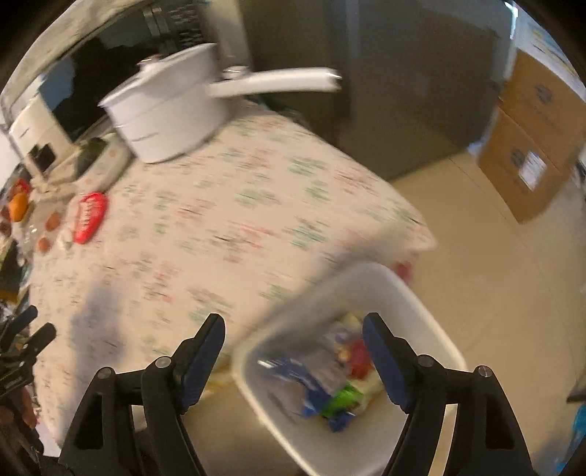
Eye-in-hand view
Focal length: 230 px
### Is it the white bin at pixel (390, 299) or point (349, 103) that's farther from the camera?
point (349, 103)

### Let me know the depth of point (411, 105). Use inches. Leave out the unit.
15.2

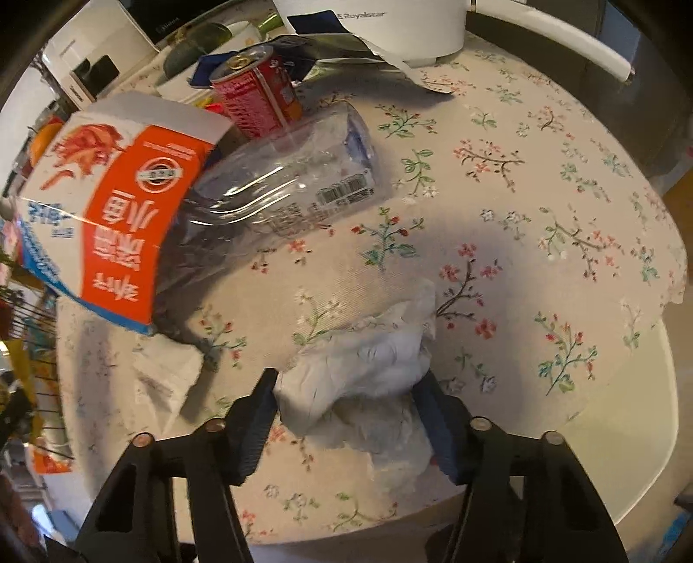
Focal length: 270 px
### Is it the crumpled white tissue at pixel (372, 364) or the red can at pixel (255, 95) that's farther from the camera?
red can

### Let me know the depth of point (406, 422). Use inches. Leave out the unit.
4.1

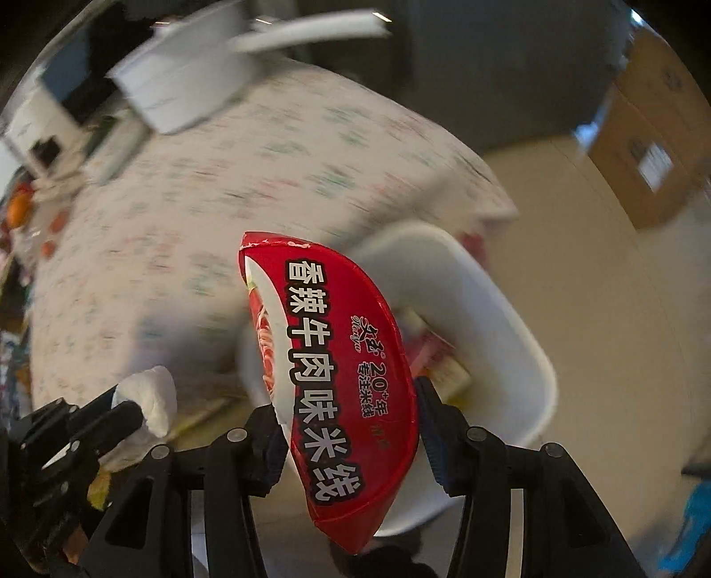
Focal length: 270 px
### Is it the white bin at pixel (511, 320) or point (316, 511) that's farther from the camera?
white bin at pixel (511, 320)

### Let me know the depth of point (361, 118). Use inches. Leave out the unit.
9.1

